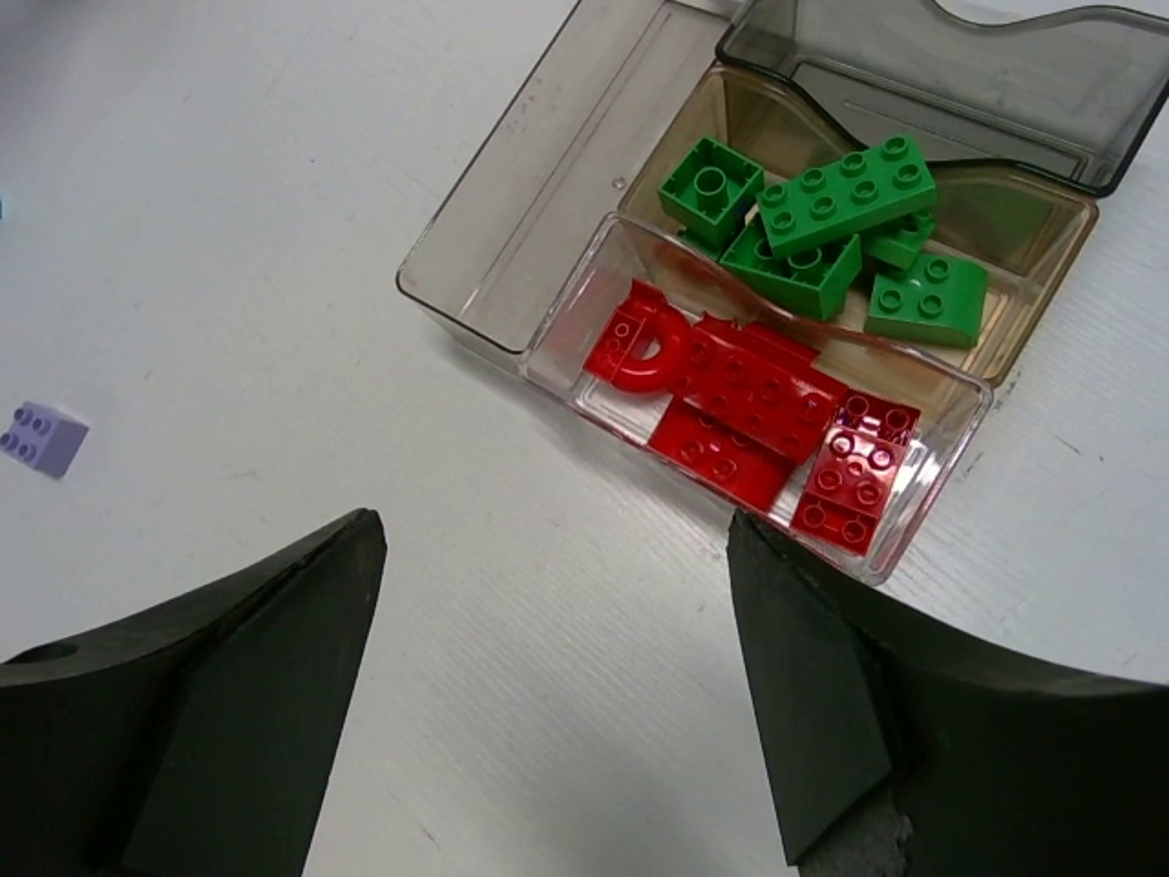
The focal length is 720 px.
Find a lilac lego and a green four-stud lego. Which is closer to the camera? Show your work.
Lilac lego: pixel (42, 437), depth ≈ 40.1 cm
Green four-stud lego: pixel (707, 192), depth ≈ 29.8 cm
Comparison: 29.8 < 40.1
Closer: green four-stud lego
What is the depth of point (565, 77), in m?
0.349
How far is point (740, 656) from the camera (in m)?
0.305
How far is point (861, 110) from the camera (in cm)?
34.8
